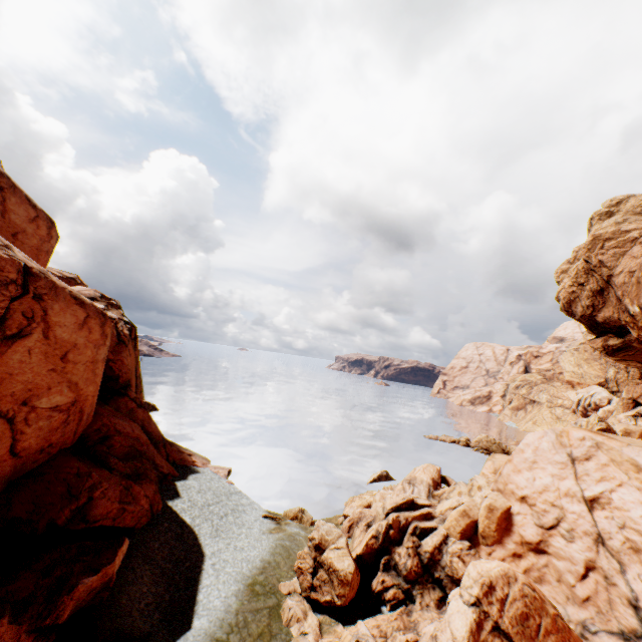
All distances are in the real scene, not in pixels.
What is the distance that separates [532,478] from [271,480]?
75.0 feet

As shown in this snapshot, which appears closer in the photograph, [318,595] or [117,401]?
[318,595]

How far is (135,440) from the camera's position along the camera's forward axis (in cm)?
2191

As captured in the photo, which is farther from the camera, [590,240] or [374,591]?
[590,240]

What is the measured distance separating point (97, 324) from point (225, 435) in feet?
87.1

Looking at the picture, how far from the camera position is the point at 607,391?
73.2 m

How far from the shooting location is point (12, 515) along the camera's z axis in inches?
564

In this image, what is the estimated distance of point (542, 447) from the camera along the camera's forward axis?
15.6 m

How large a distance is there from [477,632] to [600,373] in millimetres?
93339

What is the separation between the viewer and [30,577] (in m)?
10.5

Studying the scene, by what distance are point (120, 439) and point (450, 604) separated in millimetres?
20368

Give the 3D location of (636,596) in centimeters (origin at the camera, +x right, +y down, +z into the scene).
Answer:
(1112, 970, 1131)

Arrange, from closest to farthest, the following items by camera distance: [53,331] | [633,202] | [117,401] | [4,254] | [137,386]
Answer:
[4,254], [53,331], [117,401], [137,386], [633,202]

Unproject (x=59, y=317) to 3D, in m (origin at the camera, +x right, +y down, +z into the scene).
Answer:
(-14.59, -0.20, 17.92)

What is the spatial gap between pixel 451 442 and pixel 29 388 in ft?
193

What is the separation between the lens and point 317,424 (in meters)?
56.7

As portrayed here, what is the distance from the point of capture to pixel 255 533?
66.9 feet

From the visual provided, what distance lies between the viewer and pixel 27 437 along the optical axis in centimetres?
1603

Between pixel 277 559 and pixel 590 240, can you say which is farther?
pixel 590 240

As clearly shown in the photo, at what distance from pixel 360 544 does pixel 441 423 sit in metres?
64.8

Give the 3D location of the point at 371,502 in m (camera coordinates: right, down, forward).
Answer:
(3.70, 13.22, 23.44)

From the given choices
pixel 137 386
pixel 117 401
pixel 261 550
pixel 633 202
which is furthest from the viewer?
pixel 633 202

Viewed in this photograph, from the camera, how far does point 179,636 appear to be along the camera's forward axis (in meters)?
12.1
